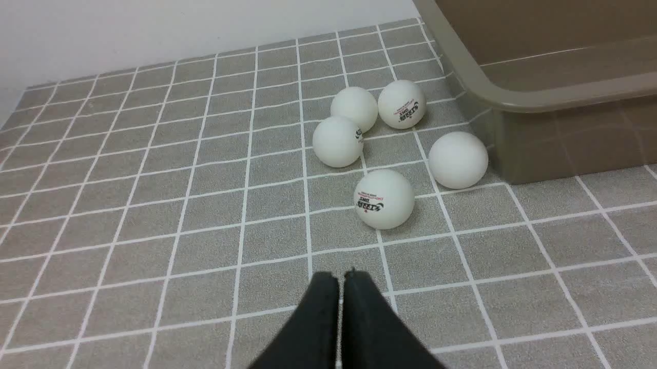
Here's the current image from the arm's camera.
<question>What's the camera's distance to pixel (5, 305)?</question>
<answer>Around 12 inches</answer>
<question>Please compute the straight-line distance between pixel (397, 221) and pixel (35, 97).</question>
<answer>Around 18 inches</answer>
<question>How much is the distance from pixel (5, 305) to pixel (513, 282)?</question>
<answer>Around 13 inches</answer>
